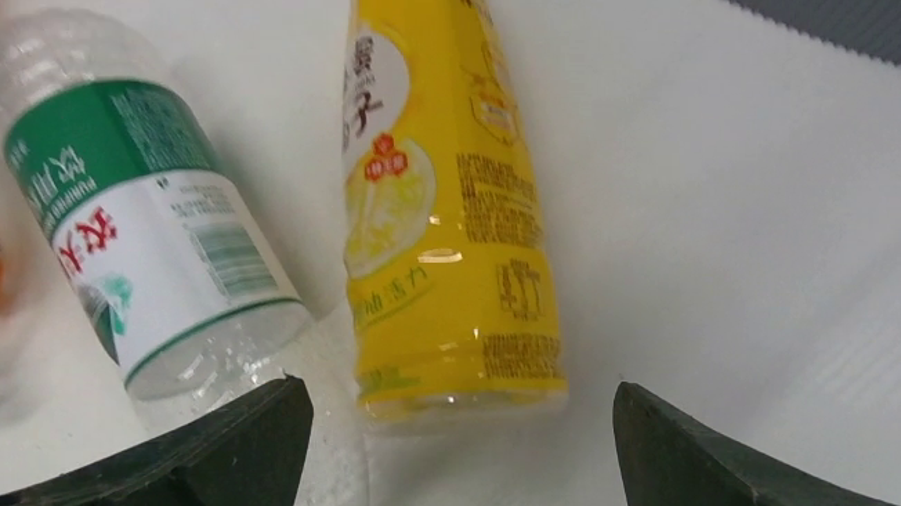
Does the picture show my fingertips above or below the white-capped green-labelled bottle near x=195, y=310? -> below
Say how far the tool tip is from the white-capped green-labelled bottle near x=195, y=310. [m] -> 0.087m
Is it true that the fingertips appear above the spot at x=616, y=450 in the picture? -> yes
